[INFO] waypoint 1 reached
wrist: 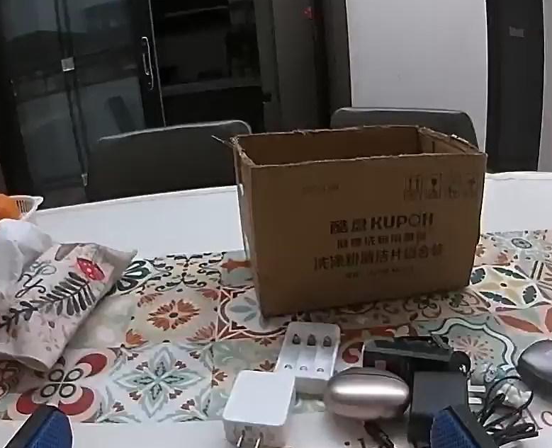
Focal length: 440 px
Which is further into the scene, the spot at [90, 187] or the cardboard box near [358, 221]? the spot at [90, 187]
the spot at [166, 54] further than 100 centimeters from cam yes
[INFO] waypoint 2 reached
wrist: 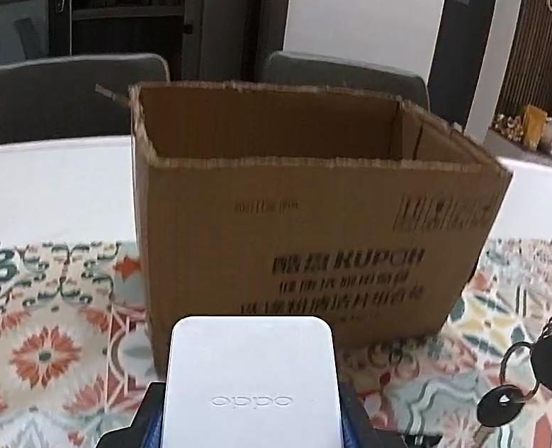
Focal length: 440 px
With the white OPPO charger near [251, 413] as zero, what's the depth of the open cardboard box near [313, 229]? ~13.4 centimeters
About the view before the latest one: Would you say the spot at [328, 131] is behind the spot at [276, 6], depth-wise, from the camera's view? no
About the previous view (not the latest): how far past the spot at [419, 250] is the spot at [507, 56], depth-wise ~271.5 centimeters
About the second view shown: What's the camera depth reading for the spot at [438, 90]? ~335.4 centimeters
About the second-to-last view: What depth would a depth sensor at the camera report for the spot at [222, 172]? ~88.1 centimeters
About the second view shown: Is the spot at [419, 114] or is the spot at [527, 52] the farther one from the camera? the spot at [527, 52]
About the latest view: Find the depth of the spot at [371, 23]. ~141.5 centimeters
